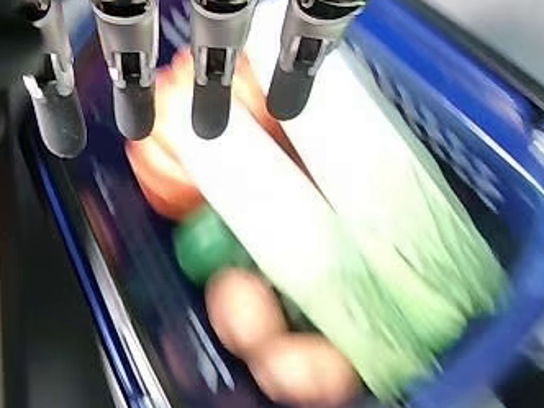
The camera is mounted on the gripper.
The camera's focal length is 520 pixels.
camera range to point (233, 143) - 19.4 inches.
dist point (200, 36) to point (223, 384) - 15.2 inches.
farther object (point (61, 140) | point (536, 30)) - Point (536, 30).
viewer distance to point (284, 208) - 18.6 inches.
larger camera distance point (223, 384) or point (523, 25) - Point (523, 25).
point (200, 36) z distance from camera - 6.1 inches.
